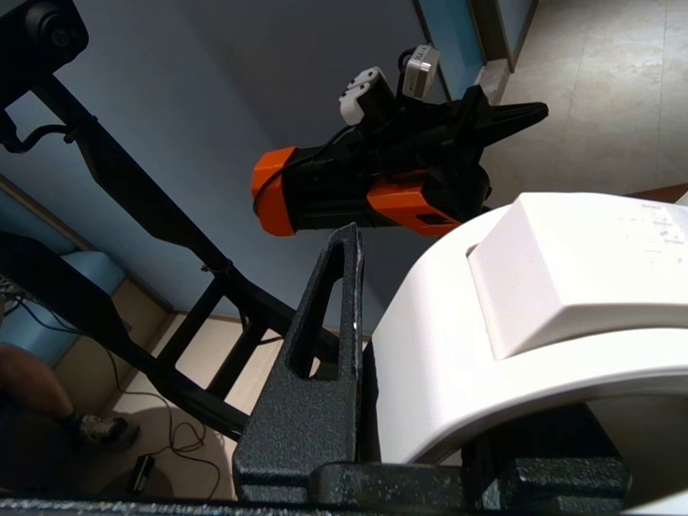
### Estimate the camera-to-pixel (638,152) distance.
about 1.65 meters

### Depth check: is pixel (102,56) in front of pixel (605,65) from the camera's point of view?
yes

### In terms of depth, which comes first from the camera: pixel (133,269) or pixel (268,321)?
pixel (268,321)

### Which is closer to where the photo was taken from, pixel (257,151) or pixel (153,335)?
pixel (257,151)

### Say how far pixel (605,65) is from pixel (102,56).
about 2.18 meters

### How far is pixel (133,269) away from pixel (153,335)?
about 0.44 meters

